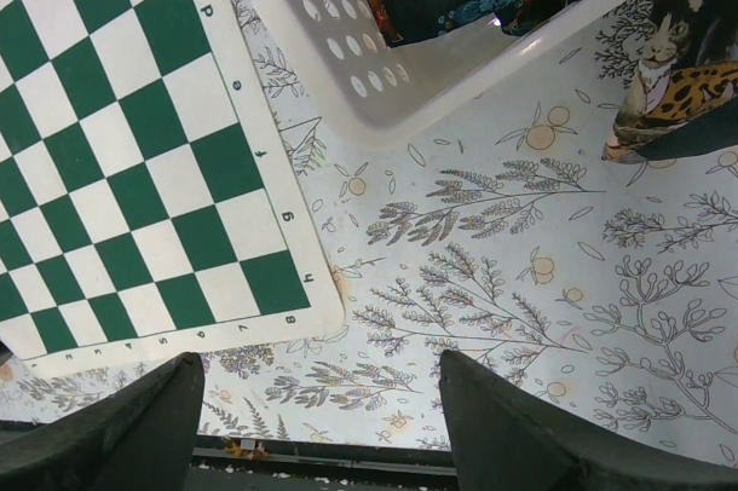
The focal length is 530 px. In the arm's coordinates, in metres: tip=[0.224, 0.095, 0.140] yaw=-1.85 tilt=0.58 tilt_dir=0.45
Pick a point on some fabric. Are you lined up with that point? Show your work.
Fabric: at (726, 47)
Where the gripper would land: (433, 222)
Gap right in the image: about 0.088 m
Gap up in the image: about 0.079 m
Image right, in the arm's axes = (cos(yaw), sin(yaw)) = (cos(-1.85), sin(-1.85)) = (-0.276, -0.961)
Image up, in the arm's axes = (-sin(yaw), cos(yaw)) = (0.961, -0.276)
Move = gap right * image right + gap up * image up = 0.088 * (-0.276, -0.961) + 0.079 * (0.961, -0.276) = (0.052, -0.106) m
New position = tip + move = (0.224, 0.095) + (0.052, -0.106) = (0.276, -0.011) m
Length of the move = sqrt(0.052^2 + (-0.106)^2) = 0.118 m
Lined up (within 0.02 m)? 0.118 >= 0.02, so no
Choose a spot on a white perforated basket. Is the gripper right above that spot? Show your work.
White perforated basket: at (384, 91)
Where the gripper would land: (433, 222)
Gap right in the image: about -0.011 m
Gap up in the image: about 0.064 m
Image right, in the arm's axes = (cos(yaw), sin(yaw)) = (cos(-1.85), sin(-1.85)) = (-0.276, -0.961)
Image up, in the arm's axes = (-sin(yaw), cos(yaw)) = (0.961, -0.276)
Move = gap right * image right + gap up * image up = -0.011 * (-0.276, -0.961) + 0.064 * (0.961, -0.276) = (0.065, -0.007) m
New position = tip + move = (0.224, 0.095) + (0.065, -0.007) = (0.289, 0.088) m
Length of the move = sqrt(0.065^2 + (-0.007)^2) = 0.065 m
Lined up (within 0.02 m)? 0.065 >= 0.02, so no
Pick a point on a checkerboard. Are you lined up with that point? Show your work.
Checkerboard: at (81, 132)
Where the gripper would land: (433, 222)
Gap right in the image: about -0.225 m
Gap up in the image: about 0.032 m
Image right, in the arm's axes = (cos(yaw), sin(yaw)) = (cos(-1.85), sin(-1.85)) = (-0.276, -0.961)
Image up, in the arm's axes = (-sin(yaw), cos(yaw)) = (0.961, -0.276)
Move = gap right * image right + gap up * image up = -0.225 * (-0.276, -0.961) + 0.032 * (0.961, -0.276) = (0.093, 0.207) m
New position = tip + move = (0.224, 0.095) + (0.093, 0.207) = (0.317, 0.302) m
Length of the move = sqrt(0.093^2 + 0.207^2) = 0.227 m
Lined up (within 0.02 m)? 0.227 >= 0.02, so no
